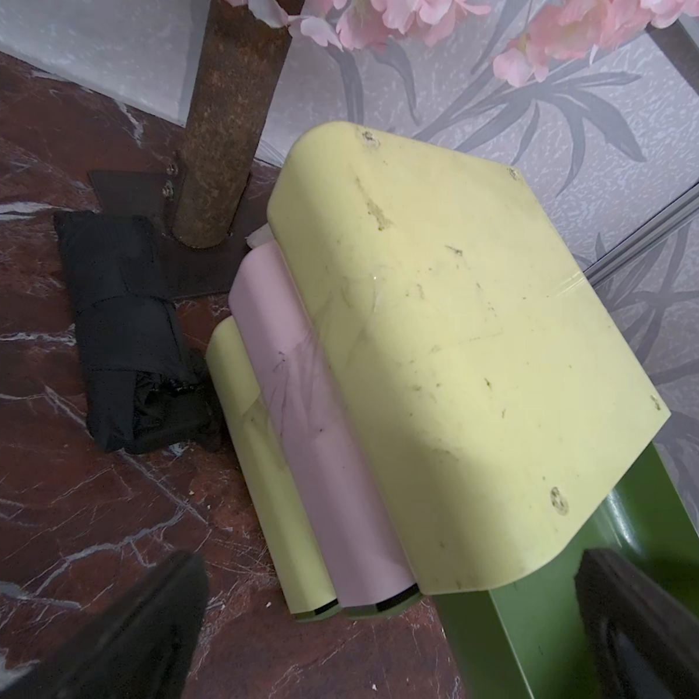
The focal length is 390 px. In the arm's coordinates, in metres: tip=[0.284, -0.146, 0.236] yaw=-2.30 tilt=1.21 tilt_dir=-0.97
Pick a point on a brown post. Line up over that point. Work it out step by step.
Brown post: pixel (243, 56)
Where the gripper would land: (197, 635)
Offset right in the picture ≈ -0.090 m (measured in the arm's xy plane; from this camera angle, the point appears right of the landing spot)
Offset up in the picture ≈ 0.275 m
Picture right, in the arm's axes = (cos(yaw), sin(yaw)) = (cos(-2.30), sin(-2.30)) = (-0.666, -0.746)
Picture up, in the arm's axes = (-sin(yaw), cos(yaw)) = (0.746, -0.666)
Move = offset right * picture right + offset up * picture up = -0.090 * (-0.666, -0.746) + 0.275 * (0.746, -0.666) = (0.265, -0.116) m
New position = tip + move = (0.284, -0.146) + (0.265, -0.116) = (0.549, -0.262) m
Distance to move = sqrt(0.265^2 + (-0.116)^2) = 0.289 m
Lined up before moving (within 0.02 m)? 0.289 >= 0.02, so no
